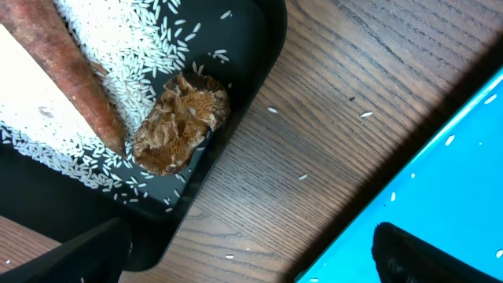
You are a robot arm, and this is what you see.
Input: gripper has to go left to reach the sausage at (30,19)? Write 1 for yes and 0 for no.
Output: 1
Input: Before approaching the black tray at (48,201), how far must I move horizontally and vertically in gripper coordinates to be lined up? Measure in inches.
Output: left 5.5, down 1.6
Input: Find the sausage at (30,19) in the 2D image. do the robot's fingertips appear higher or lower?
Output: lower
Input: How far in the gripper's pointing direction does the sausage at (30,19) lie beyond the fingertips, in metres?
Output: 0.069
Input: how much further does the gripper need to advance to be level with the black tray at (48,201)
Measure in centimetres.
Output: 6.6
